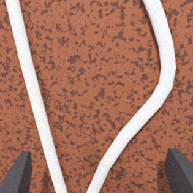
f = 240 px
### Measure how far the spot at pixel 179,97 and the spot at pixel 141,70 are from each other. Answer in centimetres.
2cm

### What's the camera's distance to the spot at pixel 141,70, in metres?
0.12m

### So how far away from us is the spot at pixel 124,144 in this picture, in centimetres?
13cm

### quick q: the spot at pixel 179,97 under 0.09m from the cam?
No

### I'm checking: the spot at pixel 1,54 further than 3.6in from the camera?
Yes

